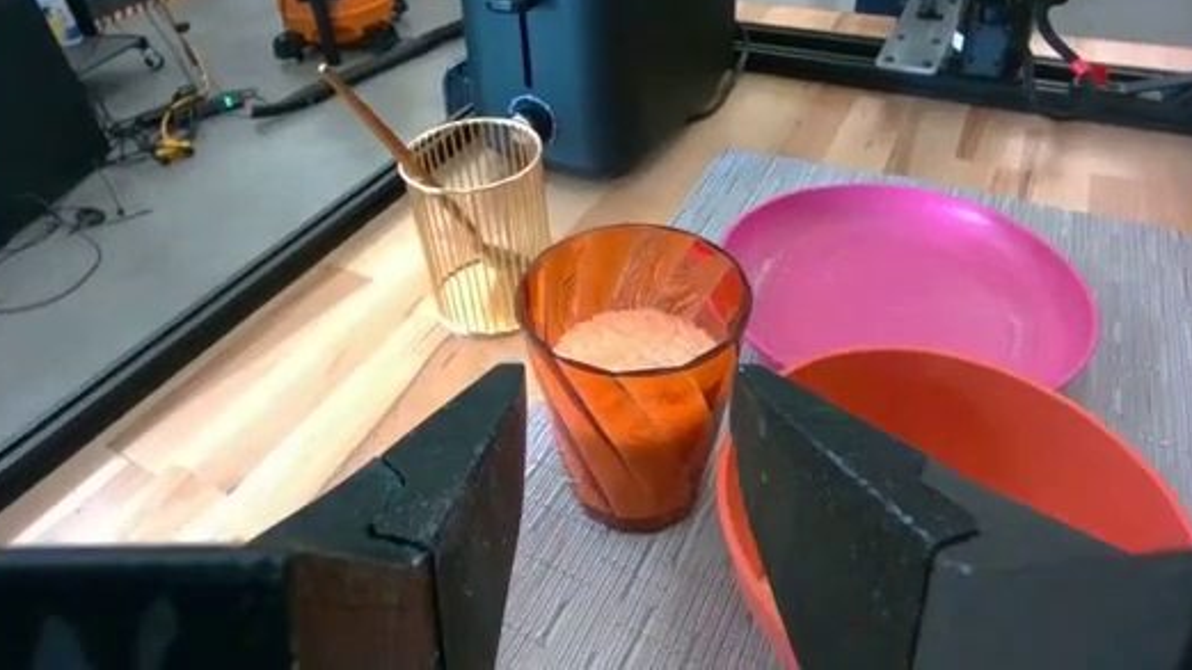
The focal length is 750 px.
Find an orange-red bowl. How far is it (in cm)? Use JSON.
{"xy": [996, 426], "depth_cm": 29.3}
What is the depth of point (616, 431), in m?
0.272
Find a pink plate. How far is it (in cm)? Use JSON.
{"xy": [888, 266], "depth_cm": 44.4}
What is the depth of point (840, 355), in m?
0.299
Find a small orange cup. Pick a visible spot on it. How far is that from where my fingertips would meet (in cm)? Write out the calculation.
Where the fingertips would meet: at (631, 395), depth ≈ 11.0 cm
Small orange cup: at (634, 419), depth ≈ 26.7 cm
Forward = object depth − fingertip depth = 26.7 − 11.0 = 15.7 cm
Right of the fingertips ≈ 1.6 cm
Down from the fingertips ≈ 3.6 cm
Straight-line distance = √(forward² + right² + down²) = √(15.7² + 1.6² + 3.6²) = 16.2 cm
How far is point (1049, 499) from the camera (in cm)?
27.8
